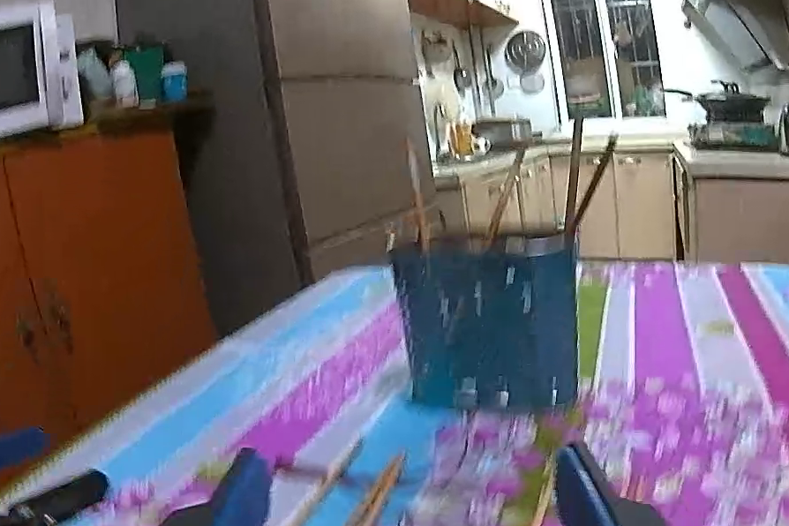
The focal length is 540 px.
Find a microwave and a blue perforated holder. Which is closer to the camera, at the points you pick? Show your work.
Microwave: pixel (1, 49), depth: about 63.9 cm
Blue perforated holder: pixel (486, 312), depth: about 40.1 cm
Comparison: 40.1 < 63.9
Closer: blue perforated holder
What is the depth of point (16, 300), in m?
0.750
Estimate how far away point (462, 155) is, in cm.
303.3
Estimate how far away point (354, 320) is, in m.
0.698
